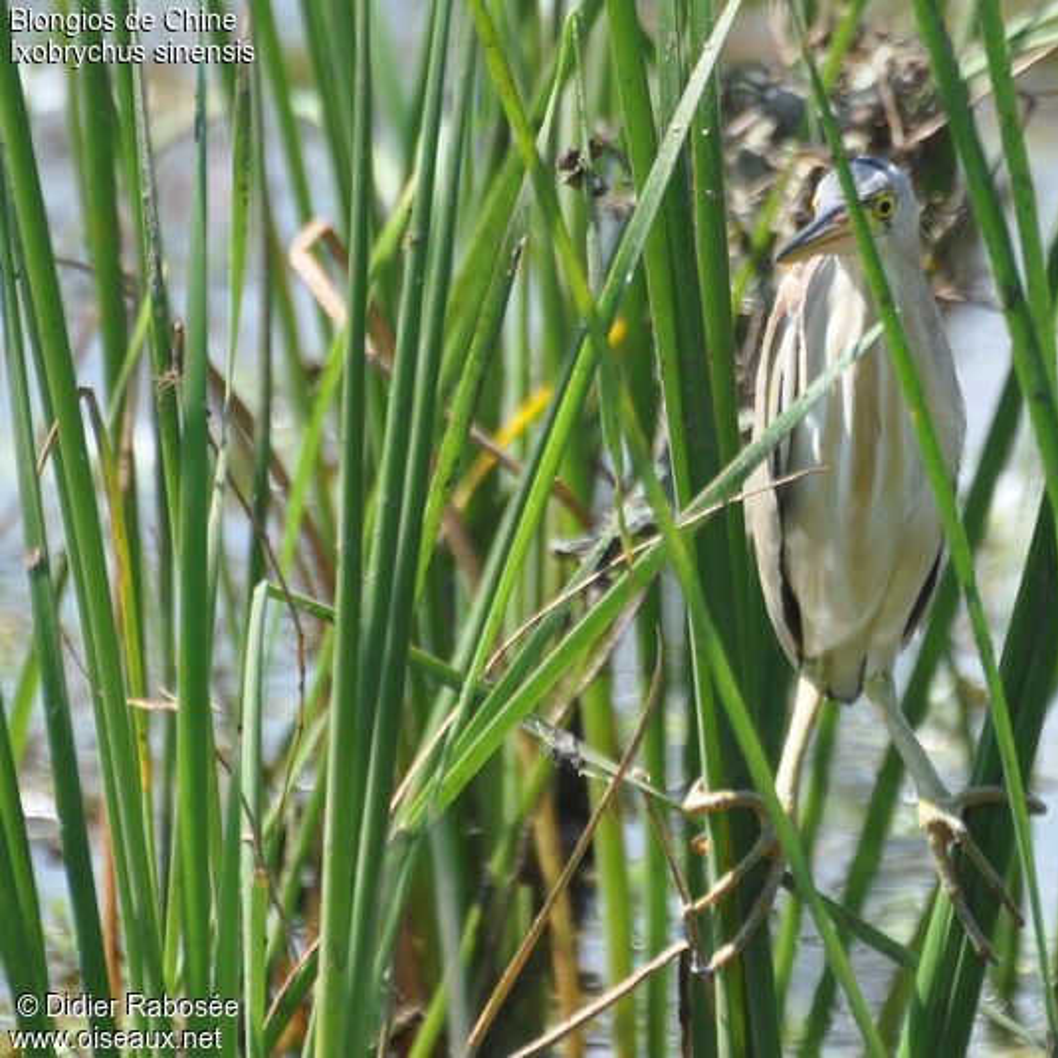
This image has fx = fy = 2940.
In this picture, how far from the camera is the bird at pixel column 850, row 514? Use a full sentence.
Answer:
The distance from the camera to the bird at pixel column 850, row 514 is 39.6 in.
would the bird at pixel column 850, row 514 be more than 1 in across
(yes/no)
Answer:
yes
